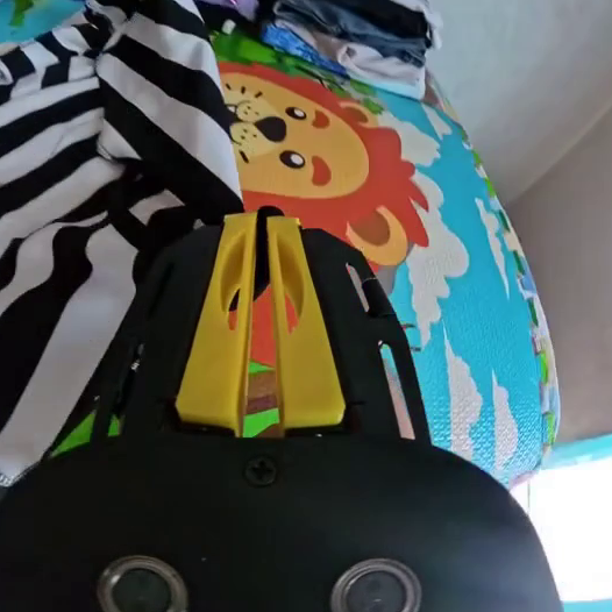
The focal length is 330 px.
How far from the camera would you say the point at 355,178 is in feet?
1.424

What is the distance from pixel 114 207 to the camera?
265 millimetres

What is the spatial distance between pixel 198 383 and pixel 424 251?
40.8 cm

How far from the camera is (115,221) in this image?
0.261 m

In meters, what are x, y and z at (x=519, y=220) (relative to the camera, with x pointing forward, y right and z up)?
(1.568, 1.180, 0.392)

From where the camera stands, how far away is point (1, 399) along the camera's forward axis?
0.174m

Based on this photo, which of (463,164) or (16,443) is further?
(463,164)

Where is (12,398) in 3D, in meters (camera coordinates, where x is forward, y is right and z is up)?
(0.178, -0.205, -0.083)

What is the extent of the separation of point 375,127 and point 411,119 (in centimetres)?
14.5

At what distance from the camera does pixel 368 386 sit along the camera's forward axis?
0.237 feet

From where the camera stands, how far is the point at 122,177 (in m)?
0.279

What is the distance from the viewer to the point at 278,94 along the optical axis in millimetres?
464

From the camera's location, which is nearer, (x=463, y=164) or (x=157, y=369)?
(x=157, y=369)

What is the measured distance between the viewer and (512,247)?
525mm

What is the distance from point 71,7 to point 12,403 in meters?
0.747

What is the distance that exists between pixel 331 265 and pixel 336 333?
0.075 feet

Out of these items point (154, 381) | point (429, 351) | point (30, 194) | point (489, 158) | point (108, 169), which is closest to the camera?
point (154, 381)

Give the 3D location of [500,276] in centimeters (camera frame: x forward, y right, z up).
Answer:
(47.1, 30.4, 3.1)

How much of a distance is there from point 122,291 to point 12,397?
0.123m

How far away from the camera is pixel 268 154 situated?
39.1 cm

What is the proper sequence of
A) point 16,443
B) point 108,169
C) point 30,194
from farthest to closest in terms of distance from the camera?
point 108,169, point 30,194, point 16,443

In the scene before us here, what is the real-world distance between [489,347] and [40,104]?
0.636m

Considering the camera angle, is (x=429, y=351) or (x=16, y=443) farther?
(x=429, y=351)
